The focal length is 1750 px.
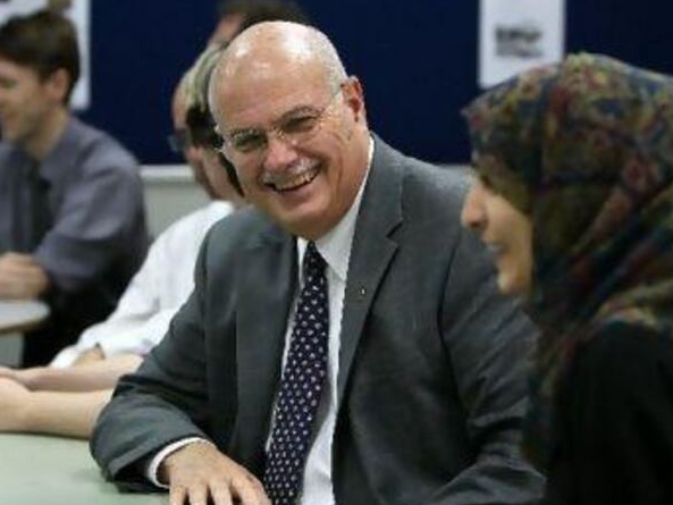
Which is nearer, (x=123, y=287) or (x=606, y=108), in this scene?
(x=606, y=108)

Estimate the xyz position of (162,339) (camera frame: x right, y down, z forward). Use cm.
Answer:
(-26, 13, 263)

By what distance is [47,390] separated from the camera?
289 centimetres

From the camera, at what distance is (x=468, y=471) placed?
2218 millimetres

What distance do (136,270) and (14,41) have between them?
0.76m

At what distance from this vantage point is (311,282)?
243 cm

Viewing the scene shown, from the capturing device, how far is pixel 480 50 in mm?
5653

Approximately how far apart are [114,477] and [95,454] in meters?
0.08

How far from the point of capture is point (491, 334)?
2.25 metres

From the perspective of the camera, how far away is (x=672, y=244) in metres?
1.55

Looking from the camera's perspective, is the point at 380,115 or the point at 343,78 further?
the point at 380,115

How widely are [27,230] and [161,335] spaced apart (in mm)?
1835

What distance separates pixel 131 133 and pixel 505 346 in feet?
11.0

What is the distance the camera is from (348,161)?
238 centimetres

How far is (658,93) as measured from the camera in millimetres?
1607

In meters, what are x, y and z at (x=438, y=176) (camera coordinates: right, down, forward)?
(0.14, -0.10, 2.41)

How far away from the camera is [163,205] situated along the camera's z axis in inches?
217

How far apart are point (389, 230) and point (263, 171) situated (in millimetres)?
188

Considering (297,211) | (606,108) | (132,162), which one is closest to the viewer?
(606,108)

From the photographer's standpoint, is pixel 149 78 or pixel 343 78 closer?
pixel 343 78

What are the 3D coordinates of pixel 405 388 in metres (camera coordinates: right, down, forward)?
(0.09, 0.18, 2.31)

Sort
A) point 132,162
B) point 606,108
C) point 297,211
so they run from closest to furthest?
point 606,108 < point 297,211 < point 132,162

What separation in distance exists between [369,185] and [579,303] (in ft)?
2.66
